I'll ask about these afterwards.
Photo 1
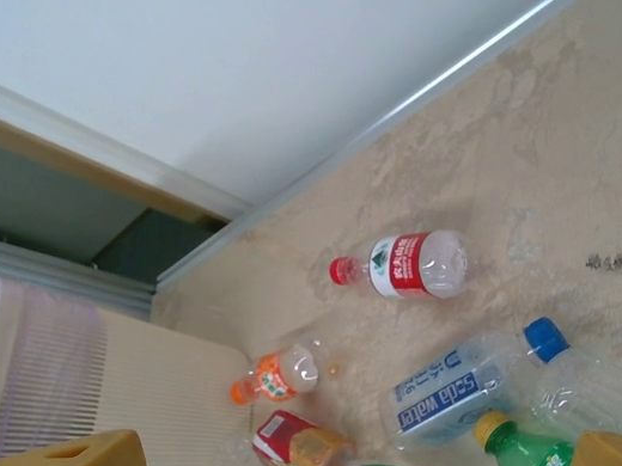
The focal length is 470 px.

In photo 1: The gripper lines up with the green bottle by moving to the right.
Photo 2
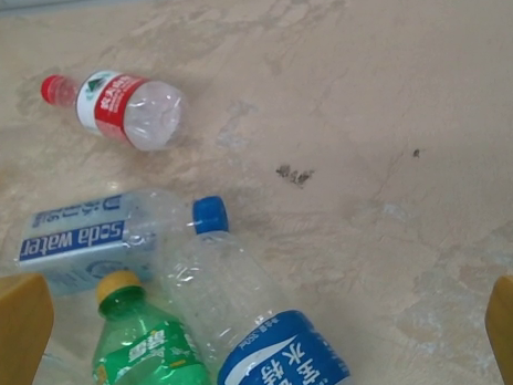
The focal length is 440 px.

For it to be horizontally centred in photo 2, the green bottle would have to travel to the right.
